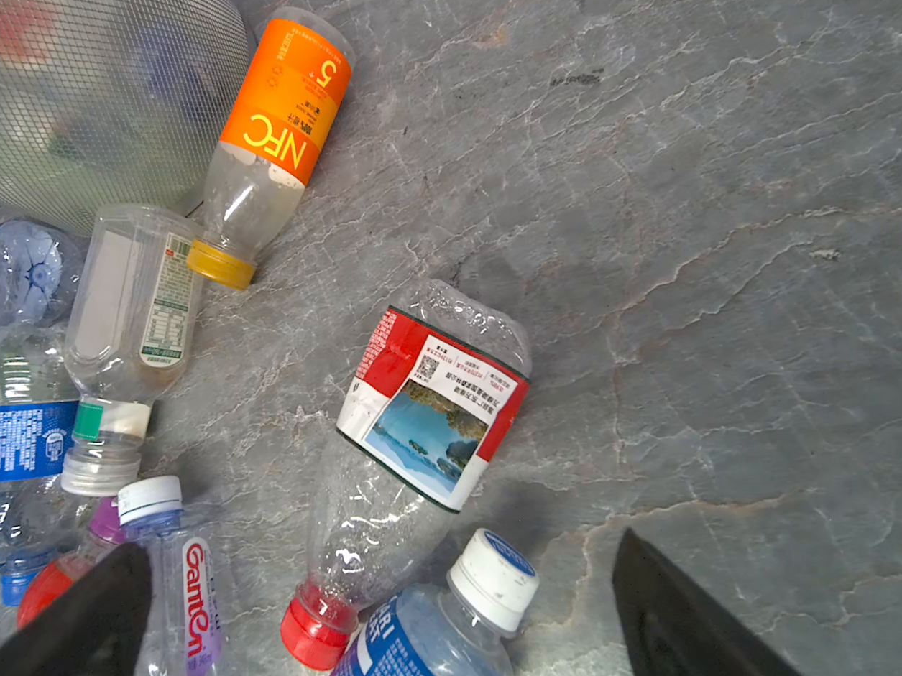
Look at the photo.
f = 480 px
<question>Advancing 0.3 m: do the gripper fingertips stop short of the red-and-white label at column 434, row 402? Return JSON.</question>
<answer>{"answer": false}</answer>
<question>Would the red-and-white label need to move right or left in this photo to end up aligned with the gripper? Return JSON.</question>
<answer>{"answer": "left"}</answer>
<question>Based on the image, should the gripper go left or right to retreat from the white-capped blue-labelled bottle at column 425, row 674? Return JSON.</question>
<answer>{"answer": "left"}</answer>
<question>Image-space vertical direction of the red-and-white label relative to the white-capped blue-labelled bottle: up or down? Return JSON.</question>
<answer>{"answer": "up"}</answer>
